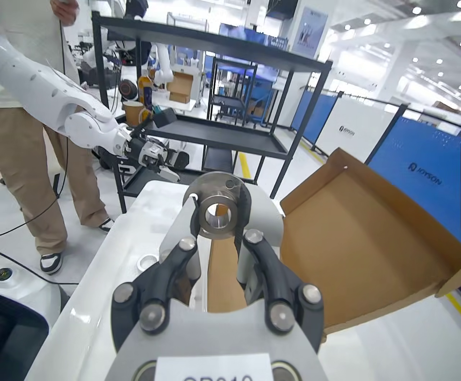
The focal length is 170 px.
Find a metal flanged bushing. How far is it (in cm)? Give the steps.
Pixel: (216, 191)
Edges: (206, 237), (216, 172)
Apparent size = sqrt((216 - 206)**2 + (237 - 172)**2) = 66 px
True size ~ 5.0 cm
Distance = focal length * true size / apparent size = 170 * 5.0 / 66 = 12.9 cm
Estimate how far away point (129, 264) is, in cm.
36.1
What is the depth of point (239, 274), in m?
0.094
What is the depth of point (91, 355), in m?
0.237
